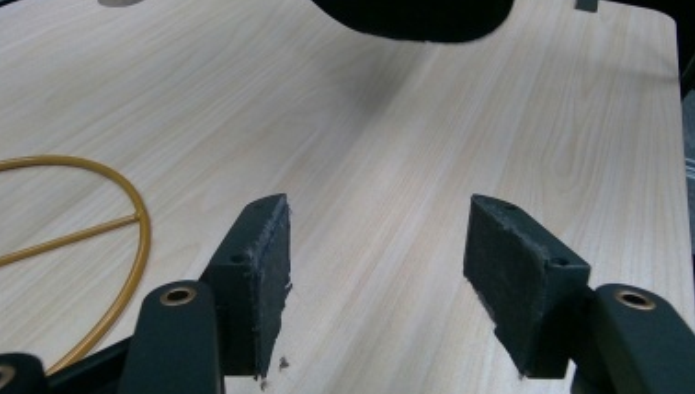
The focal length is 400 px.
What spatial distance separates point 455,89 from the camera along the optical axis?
31.5cm

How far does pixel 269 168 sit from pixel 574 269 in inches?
8.00

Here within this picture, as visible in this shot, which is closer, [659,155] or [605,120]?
[659,155]

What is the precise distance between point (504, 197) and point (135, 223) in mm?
213

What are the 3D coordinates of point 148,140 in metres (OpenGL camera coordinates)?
(-0.133, 0.037, -0.264)

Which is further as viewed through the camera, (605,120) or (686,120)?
(686,120)

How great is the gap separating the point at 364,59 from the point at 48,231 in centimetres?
25.6

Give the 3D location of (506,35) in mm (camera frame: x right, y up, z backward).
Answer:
(150, 152, -378)

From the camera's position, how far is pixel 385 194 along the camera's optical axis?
0.24m

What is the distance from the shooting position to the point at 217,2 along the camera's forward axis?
1.332 ft

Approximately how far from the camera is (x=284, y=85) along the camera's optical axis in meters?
0.31

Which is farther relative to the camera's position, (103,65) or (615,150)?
(103,65)

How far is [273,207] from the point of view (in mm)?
96

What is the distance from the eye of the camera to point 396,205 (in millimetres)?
234

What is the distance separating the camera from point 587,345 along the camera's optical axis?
0.07 m

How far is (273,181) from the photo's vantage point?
0.799ft

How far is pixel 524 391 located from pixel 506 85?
0.777 ft

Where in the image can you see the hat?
(414, 8)
